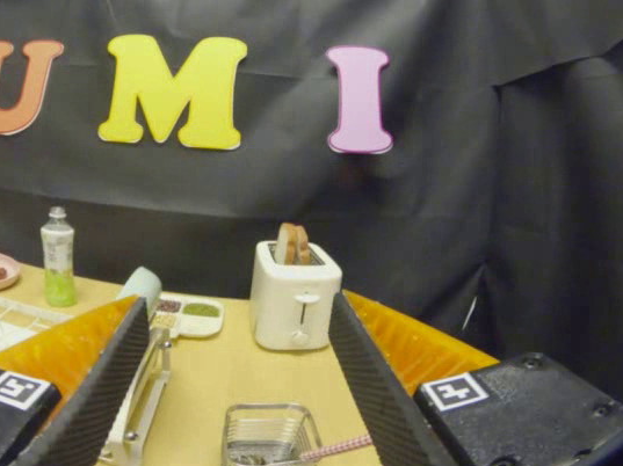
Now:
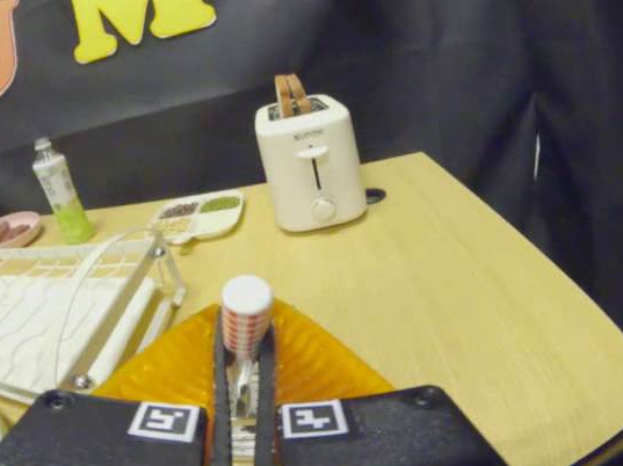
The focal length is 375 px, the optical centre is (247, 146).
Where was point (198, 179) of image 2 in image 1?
[176, 276]
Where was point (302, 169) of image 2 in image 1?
[293, 307]
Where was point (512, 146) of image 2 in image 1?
[450, 305]
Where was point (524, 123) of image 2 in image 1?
[467, 289]
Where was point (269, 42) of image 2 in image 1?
[279, 182]
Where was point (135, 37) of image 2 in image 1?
[161, 136]
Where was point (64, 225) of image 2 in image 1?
[52, 287]
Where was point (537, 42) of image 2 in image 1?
[503, 221]
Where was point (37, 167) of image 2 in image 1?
[46, 232]
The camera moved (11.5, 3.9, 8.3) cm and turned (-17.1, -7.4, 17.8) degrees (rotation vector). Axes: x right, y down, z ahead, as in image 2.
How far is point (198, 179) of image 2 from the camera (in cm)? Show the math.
Match in image 1: (176, 276)
Lens distortion: too large to triangulate
Depth ≈ 83.0 cm
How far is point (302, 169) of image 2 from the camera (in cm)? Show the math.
Match in image 1: (293, 307)
Lens distortion: too large to triangulate
Depth ≈ 43.5 cm
